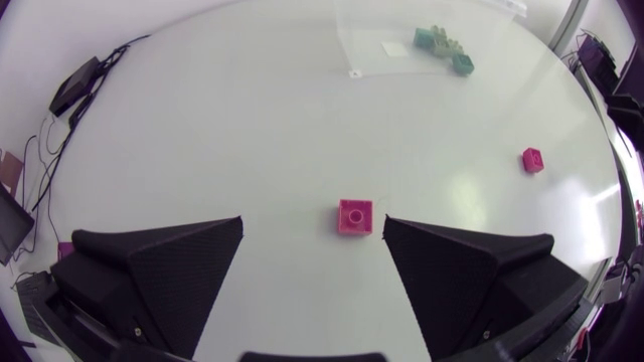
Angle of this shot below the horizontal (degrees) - 69°
